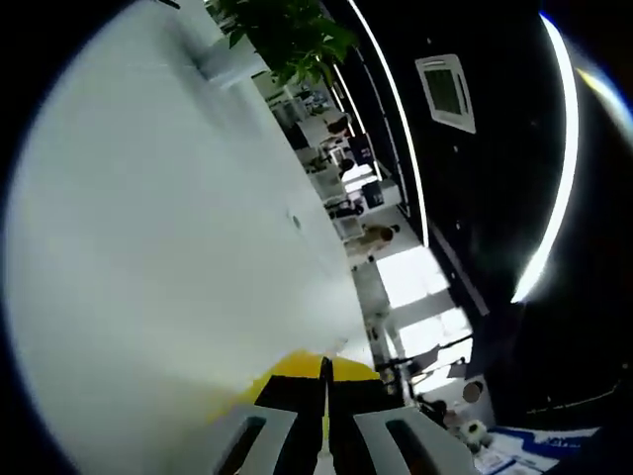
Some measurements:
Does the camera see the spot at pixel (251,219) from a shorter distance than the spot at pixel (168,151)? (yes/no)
no

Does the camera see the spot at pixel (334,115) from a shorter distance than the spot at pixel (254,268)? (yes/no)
no

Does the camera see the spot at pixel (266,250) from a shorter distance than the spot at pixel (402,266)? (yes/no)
yes

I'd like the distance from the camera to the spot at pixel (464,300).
4.179 m

